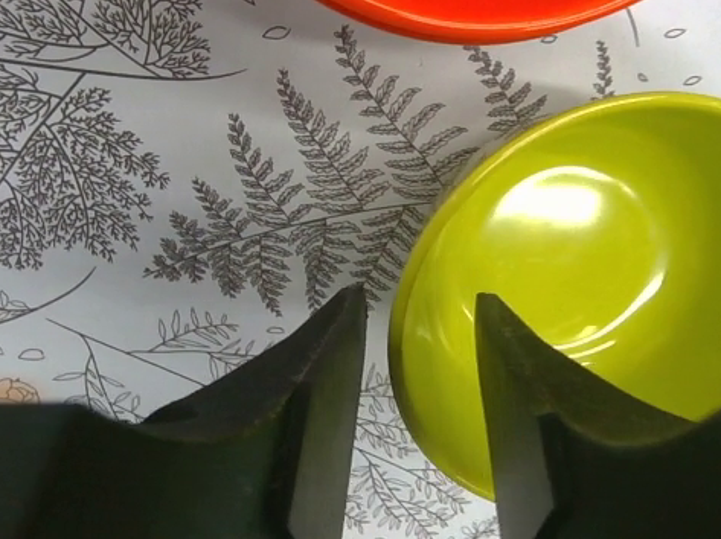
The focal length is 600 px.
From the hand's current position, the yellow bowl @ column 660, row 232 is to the right.
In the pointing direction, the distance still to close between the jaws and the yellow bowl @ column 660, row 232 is 3.3 cm.
